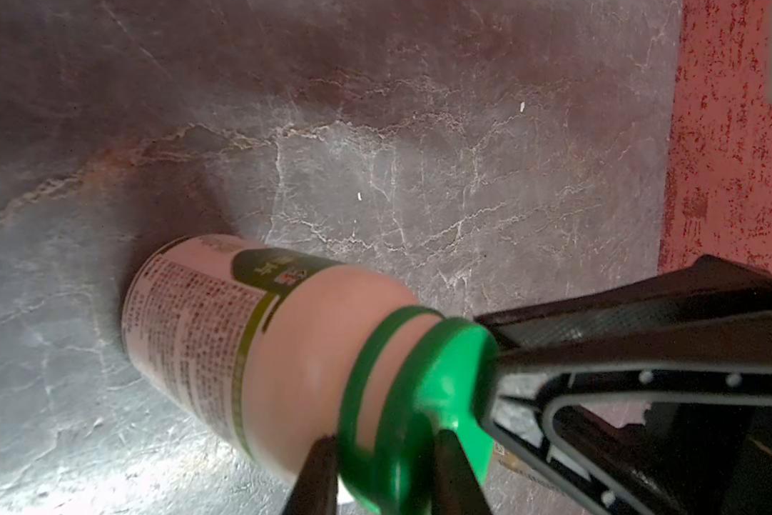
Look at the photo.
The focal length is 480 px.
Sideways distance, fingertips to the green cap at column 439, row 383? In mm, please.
11 right

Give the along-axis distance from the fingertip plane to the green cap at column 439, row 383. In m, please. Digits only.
0.005

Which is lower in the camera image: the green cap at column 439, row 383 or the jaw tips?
The jaw tips

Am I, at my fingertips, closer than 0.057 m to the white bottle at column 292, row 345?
Yes

